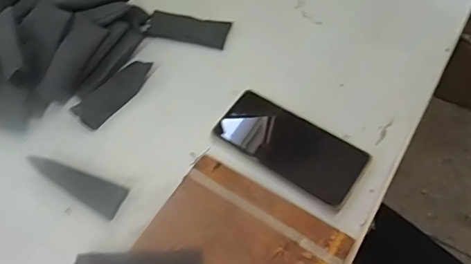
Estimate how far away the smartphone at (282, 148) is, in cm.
47.2
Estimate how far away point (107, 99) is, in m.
0.516
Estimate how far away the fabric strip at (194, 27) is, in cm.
57.4
